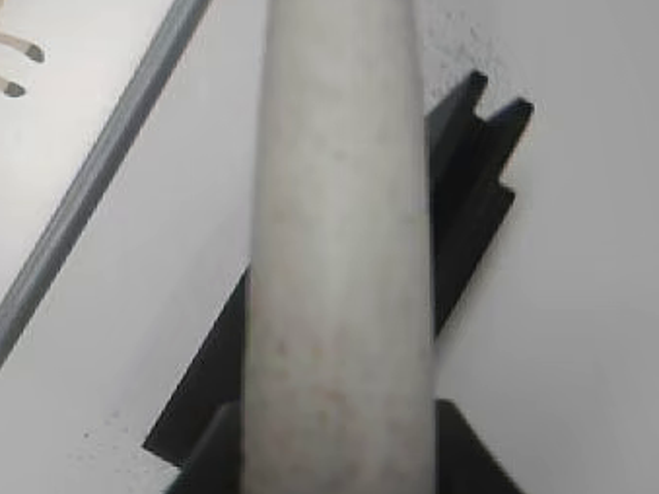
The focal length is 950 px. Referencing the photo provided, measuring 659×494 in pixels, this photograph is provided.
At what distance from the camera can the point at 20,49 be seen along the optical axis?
36.2cm

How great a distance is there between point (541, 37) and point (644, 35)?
4.1 centimetres

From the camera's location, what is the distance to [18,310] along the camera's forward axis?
1.183 feet

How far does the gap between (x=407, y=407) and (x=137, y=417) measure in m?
0.307

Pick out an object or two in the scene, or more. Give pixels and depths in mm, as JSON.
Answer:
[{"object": "knife handle", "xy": [329, 240], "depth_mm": 74}]

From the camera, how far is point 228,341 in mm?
366

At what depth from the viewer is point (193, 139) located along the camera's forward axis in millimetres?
371

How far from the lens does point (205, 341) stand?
1.205ft

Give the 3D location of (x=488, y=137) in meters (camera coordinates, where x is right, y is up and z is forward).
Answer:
(0.044, 0.030, 0.263)

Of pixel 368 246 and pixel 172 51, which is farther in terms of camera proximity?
pixel 172 51

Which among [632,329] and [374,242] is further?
[632,329]

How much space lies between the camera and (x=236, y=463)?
99 millimetres

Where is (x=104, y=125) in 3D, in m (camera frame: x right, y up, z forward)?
(-0.085, 0.046, 0.363)

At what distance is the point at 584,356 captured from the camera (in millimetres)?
378

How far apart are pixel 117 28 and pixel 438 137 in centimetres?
16.1

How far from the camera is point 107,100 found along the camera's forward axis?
363 mm

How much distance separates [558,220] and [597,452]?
0.308 feet
